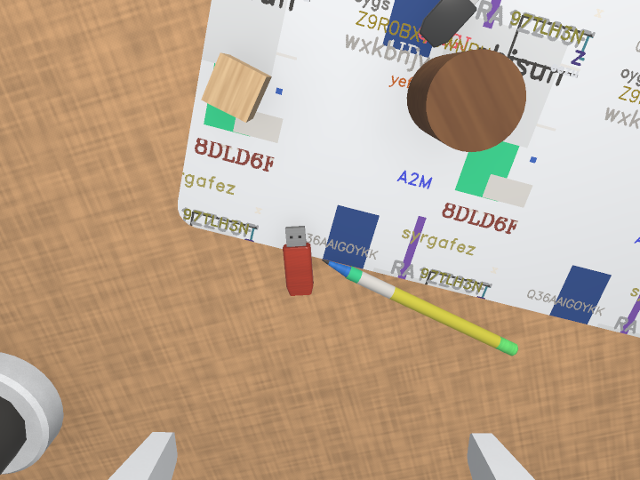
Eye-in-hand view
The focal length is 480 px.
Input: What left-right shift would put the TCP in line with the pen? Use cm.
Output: right by 6.6
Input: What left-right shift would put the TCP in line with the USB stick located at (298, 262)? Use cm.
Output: left by 1.5
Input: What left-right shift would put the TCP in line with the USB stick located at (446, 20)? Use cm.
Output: right by 6.6
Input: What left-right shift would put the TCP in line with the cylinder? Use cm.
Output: right by 6.6
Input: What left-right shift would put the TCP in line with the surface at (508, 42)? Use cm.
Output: right by 10.2
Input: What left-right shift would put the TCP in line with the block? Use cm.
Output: left by 4.5
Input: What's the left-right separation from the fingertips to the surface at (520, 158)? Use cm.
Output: right by 11.7
